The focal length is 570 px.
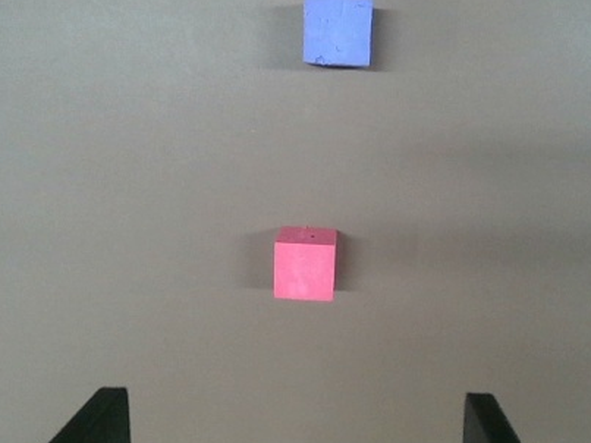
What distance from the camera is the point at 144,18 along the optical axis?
0.58 meters

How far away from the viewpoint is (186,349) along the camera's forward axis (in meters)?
0.67

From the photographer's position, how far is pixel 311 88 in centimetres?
58.0

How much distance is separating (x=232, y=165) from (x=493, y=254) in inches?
11.69

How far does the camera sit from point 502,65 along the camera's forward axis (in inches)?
21.92

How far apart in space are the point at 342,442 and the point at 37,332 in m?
0.38

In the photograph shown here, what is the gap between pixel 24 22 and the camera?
59.0 centimetres

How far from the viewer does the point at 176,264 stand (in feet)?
2.10

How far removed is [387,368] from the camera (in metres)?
0.65

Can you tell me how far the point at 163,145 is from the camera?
1.998 ft

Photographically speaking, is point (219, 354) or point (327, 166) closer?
point (327, 166)

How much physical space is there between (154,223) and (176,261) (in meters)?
0.05

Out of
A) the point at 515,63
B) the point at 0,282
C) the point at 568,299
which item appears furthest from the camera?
the point at 0,282

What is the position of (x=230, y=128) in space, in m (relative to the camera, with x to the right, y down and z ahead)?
(-0.067, -0.097, 0.598)

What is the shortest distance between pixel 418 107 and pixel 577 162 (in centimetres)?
17.6

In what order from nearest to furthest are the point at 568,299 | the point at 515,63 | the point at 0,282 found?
the point at 515,63
the point at 568,299
the point at 0,282

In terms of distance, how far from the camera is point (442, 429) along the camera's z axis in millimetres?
661

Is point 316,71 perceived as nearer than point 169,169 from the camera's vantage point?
Yes

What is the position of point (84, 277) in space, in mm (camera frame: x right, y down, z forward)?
(-236, 63, 654)

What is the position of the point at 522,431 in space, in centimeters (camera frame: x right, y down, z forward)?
(26.7, 24.8, 65.3)

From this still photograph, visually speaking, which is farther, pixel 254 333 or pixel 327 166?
pixel 254 333

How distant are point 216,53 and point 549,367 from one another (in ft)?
1.65

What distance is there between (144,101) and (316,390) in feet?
1.23
